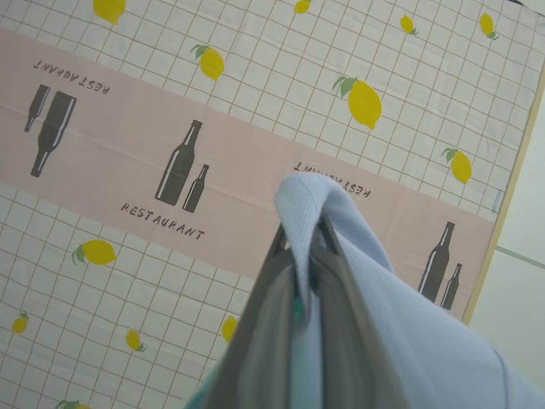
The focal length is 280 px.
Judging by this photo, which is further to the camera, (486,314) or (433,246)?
(486,314)

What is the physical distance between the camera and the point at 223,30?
1.882 ft

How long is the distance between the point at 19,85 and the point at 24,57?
0.060 m

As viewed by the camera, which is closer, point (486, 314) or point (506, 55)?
point (506, 55)

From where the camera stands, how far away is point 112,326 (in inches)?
22.89

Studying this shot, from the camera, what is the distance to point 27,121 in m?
0.575

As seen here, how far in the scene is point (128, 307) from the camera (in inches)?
22.90

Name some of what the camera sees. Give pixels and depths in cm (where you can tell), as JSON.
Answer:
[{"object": "tablecloth", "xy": [118, 153], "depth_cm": 57.7}, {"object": "garment", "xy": [418, 340]}]

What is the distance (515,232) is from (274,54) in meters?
0.813

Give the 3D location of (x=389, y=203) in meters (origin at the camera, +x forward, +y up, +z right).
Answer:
(0.588, 0.004, 0.257)

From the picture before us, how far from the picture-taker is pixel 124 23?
1.870 feet

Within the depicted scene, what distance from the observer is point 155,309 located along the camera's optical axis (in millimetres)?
582

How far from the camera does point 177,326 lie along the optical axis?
1.911ft

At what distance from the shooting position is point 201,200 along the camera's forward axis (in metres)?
0.582

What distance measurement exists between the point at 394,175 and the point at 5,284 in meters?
0.843

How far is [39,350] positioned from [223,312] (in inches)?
15.12

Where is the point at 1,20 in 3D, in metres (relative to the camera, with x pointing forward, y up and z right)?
(0.568, 0.385, -0.571)
